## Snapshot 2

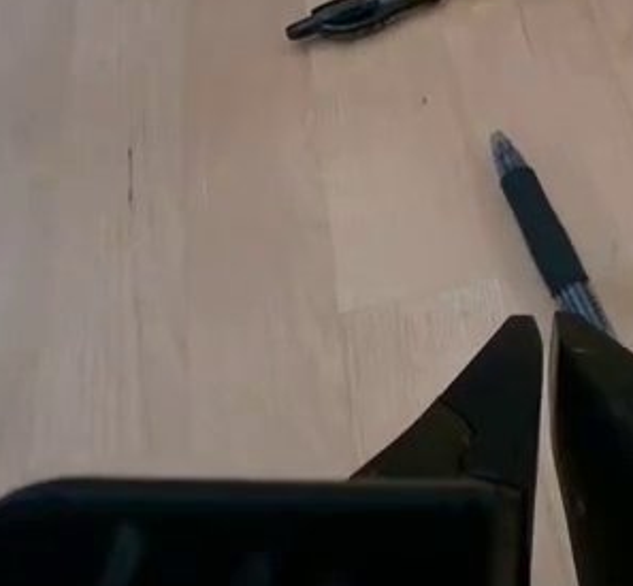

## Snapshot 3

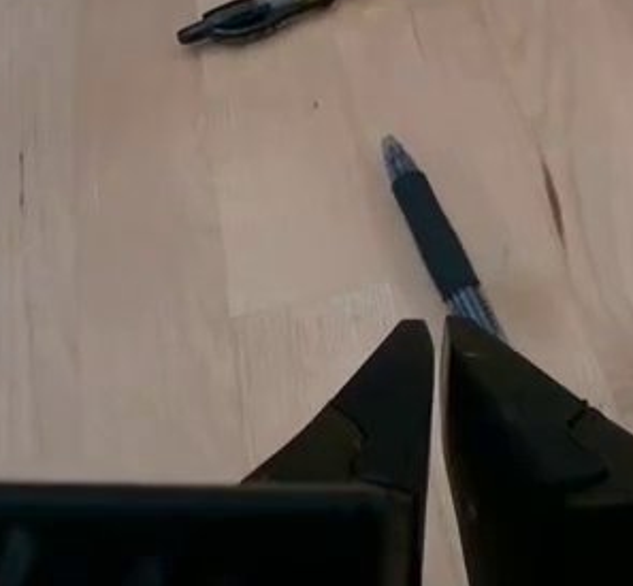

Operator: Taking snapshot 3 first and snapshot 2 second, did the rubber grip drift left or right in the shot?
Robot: right
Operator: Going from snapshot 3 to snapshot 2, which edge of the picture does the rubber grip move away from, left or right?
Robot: left
